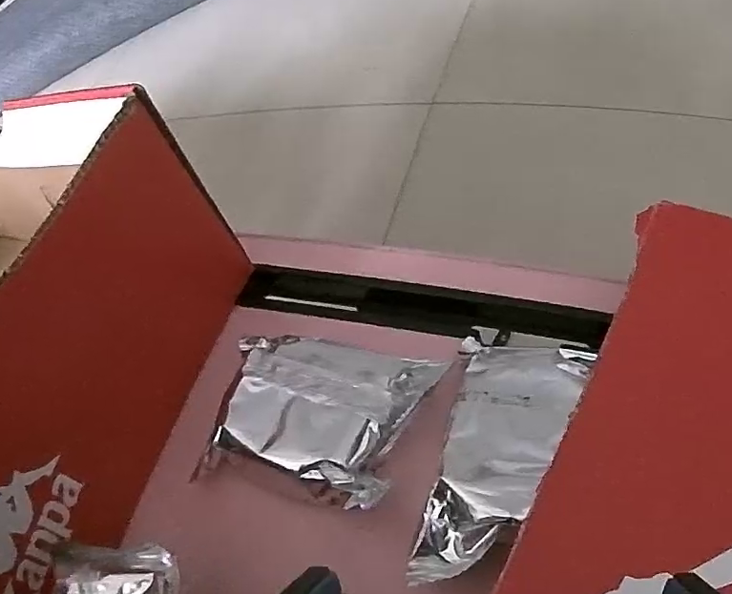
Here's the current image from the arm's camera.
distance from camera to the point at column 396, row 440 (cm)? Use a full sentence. The point at column 396, row 440 has a depth from the camera of 25.8 cm.
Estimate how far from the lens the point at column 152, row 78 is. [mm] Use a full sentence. The point at column 152, row 78 is at a depth of 1027 mm.
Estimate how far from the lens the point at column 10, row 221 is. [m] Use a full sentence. The point at column 10, row 221 appears at a camera distance of 0.417 m.
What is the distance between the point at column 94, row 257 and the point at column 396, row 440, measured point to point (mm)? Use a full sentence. distance from the point at column 94, row 257 to the point at column 396, row 440 is roughly 134 mm
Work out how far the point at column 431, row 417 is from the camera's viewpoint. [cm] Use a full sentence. From the viewpoint of this photo, the point at column 431, row 417 is 27.5 cm away.
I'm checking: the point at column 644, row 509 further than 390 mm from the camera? No
